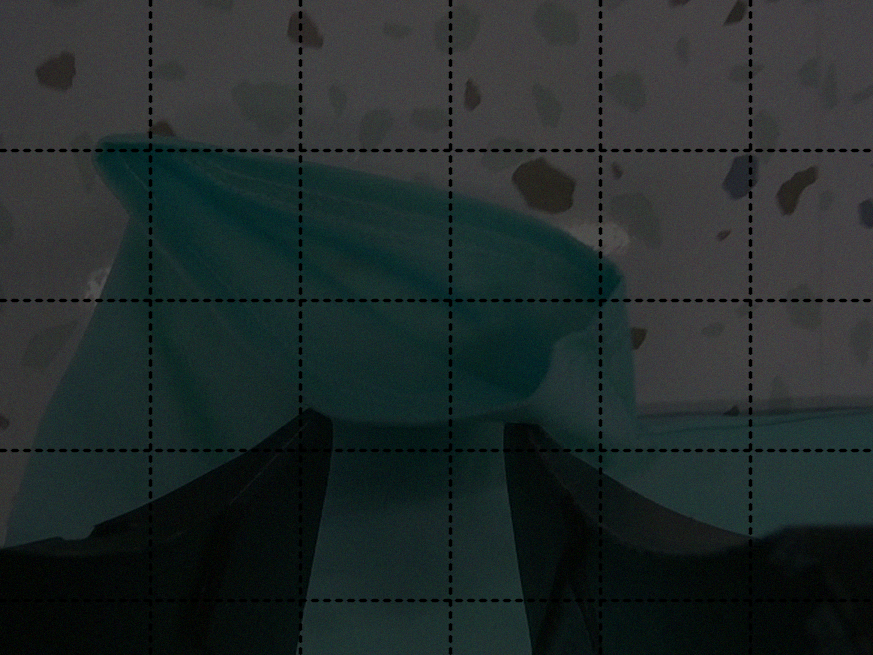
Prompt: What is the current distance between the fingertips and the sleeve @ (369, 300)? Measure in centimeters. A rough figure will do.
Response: 4cm.

